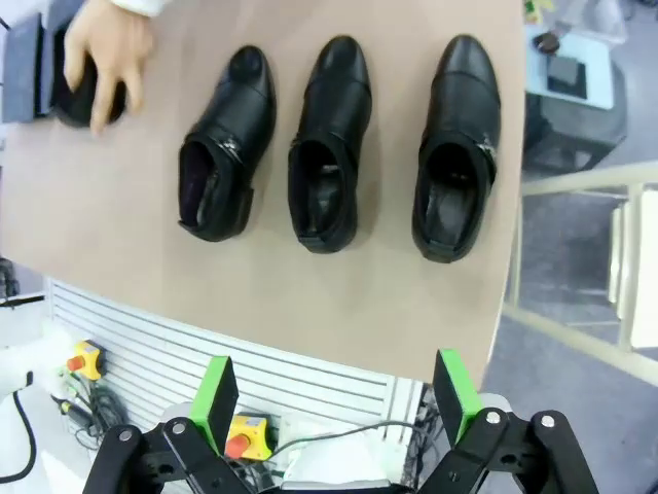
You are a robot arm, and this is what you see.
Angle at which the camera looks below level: 73 deg
